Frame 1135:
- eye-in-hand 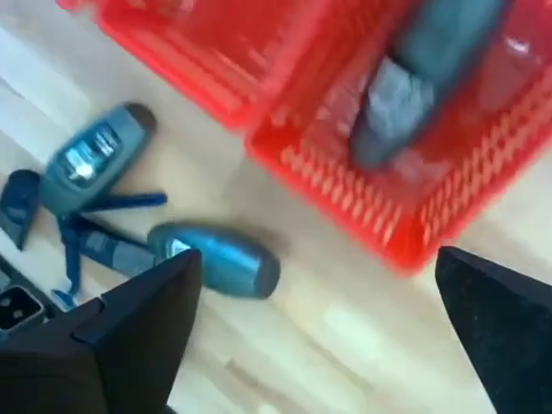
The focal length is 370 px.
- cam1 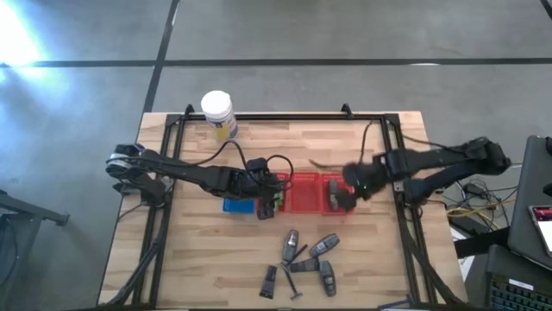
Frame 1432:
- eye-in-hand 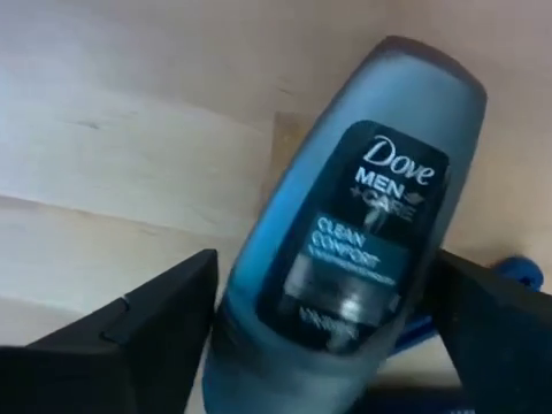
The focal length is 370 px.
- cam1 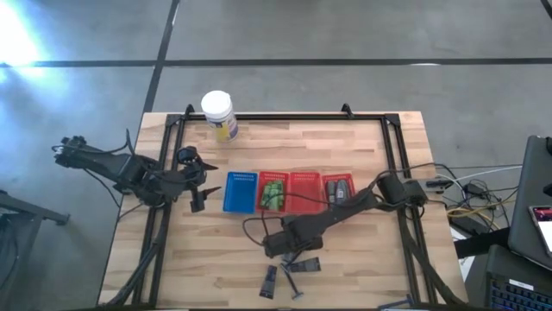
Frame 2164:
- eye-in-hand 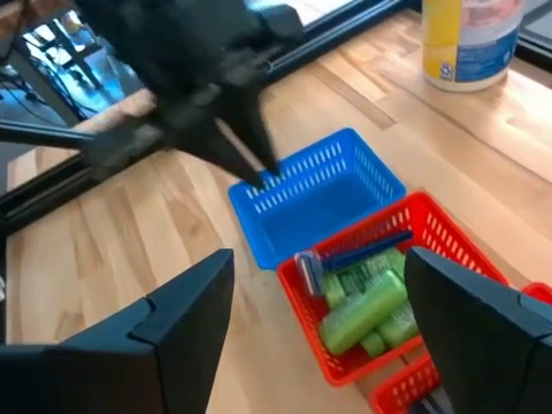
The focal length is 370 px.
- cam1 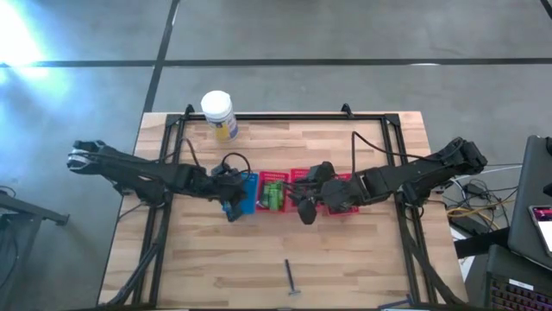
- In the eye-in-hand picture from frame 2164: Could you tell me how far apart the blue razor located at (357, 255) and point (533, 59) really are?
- 36.1 cm.
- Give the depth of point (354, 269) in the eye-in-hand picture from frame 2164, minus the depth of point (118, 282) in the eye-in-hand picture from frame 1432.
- 19.9 cm.
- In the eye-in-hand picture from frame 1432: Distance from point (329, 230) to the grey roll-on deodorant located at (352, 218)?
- 0.6 cm.
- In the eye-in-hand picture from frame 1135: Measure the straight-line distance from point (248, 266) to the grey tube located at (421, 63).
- 15.7 cm.
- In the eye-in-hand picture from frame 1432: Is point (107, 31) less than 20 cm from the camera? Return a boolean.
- True
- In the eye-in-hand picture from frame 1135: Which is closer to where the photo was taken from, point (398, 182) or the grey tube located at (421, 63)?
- The grey tube located at (421, 63).
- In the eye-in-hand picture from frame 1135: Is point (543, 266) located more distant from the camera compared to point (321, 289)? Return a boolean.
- False
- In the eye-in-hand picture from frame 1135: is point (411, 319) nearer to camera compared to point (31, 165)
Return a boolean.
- True
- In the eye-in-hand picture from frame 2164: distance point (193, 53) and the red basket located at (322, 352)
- 22.9 cm.
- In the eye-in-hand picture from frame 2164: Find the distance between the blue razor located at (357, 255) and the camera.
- 34.3 cm.
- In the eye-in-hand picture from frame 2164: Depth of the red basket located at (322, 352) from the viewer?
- 28.5 cm.
